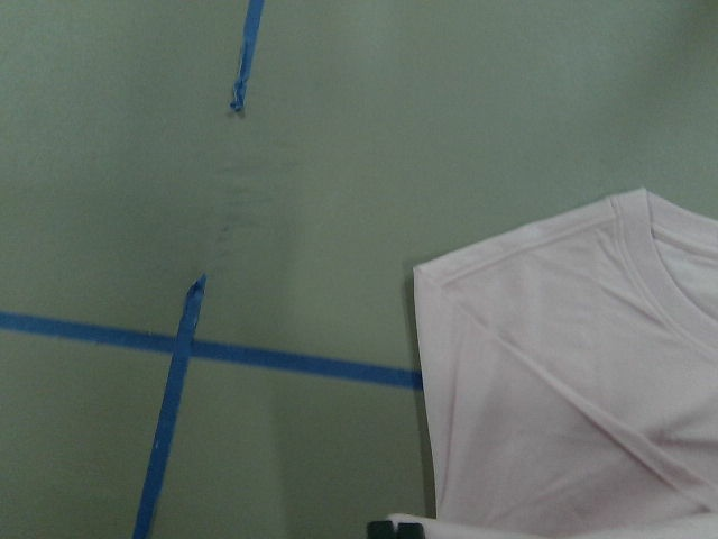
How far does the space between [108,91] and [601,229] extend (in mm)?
323

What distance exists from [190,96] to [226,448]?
0.718 ft

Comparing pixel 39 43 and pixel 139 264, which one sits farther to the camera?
pixel 39 43

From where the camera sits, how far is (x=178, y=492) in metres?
0.28

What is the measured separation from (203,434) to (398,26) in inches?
11.23

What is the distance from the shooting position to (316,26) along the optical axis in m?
0.35

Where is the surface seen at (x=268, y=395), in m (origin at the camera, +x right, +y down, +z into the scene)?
(-0.051, 0.069, 0.292)

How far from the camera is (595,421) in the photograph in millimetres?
290

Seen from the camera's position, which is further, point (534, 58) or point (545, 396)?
point (534, 58)

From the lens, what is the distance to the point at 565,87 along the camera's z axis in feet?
1.13

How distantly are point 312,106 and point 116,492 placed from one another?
9.93 inches

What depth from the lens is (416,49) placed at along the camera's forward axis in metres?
0.35

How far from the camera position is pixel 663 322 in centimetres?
30.5

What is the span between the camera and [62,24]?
34.7 centimetres

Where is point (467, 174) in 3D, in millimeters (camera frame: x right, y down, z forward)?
(67, -61, 327)

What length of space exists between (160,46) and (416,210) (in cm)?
20.1

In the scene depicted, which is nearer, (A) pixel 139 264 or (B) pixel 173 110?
(A) pixel 139 264

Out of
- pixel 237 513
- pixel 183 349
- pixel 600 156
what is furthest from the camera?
pixel 600 156

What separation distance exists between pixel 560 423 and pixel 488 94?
0.21m

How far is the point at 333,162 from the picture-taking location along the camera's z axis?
0.33 m

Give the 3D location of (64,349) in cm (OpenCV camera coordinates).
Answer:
(-16.7, 4.4, 29.6)

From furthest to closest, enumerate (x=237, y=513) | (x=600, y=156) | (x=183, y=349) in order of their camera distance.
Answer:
1. (x=600, y=156)
2. (x=183, y=349)
3. (x=237, y=513)

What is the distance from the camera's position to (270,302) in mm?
305
